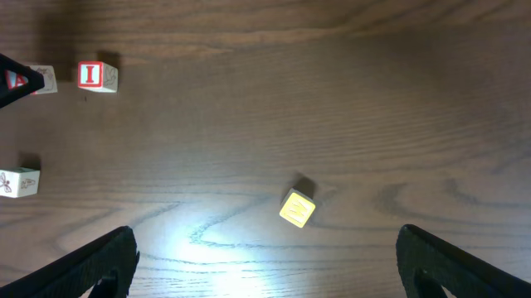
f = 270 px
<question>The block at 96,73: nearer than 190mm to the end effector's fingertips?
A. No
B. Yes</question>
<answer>A.</answer>
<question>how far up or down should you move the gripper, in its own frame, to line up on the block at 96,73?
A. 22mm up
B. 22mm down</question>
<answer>A.</answer>
